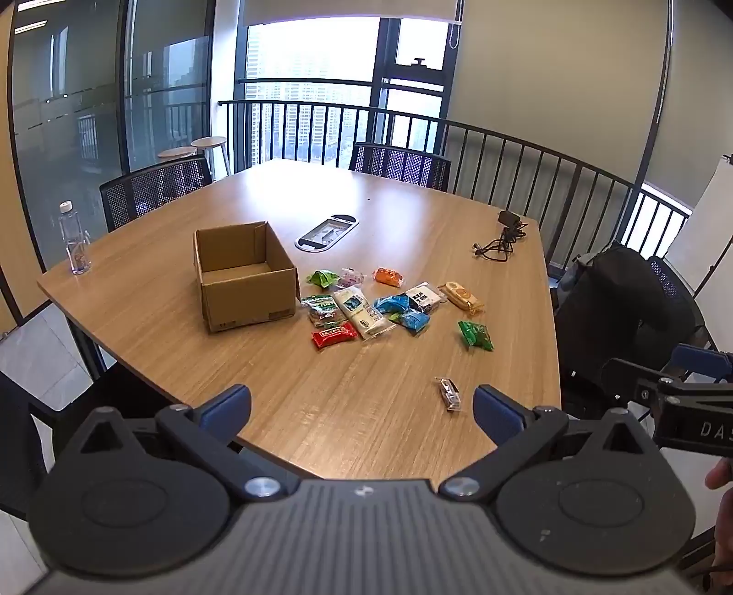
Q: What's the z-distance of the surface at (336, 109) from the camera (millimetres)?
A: about 2048 millimetres
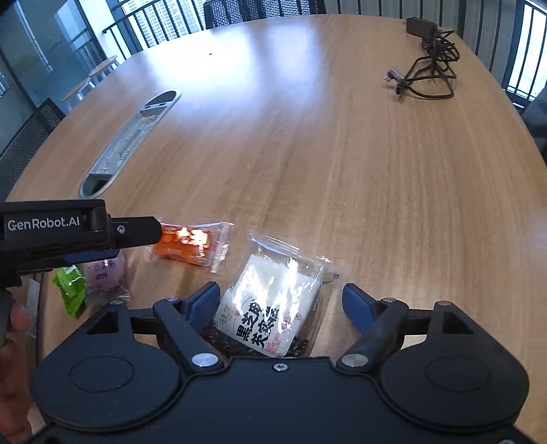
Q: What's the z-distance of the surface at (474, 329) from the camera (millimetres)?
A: about 62 millimetres
